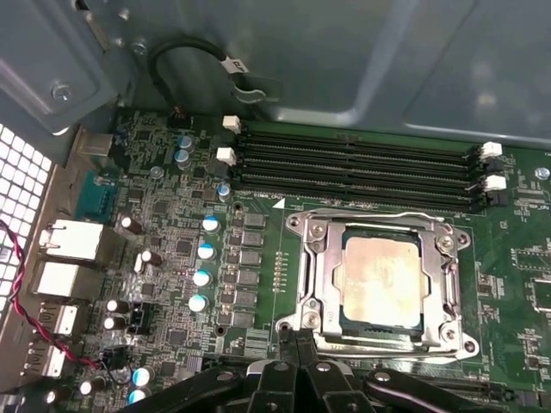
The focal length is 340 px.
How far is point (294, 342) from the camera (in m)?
0.138
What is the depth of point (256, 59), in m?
0.167
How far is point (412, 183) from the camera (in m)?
0.196
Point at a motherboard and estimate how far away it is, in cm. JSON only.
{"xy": [173, 249], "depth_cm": 18.4}
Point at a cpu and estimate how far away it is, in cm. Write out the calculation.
Location: (379, 282)
Edge pixels: (334, 276), (422, 286)
Apparent span = sqrt((422 - 334)**2 + (286 - 276)**2) = 89 px
Physical span ~ 4.5 cm
Depth = focal length * physical span / apparent span = 340 * 4.5 / 89 = 17.2 cm
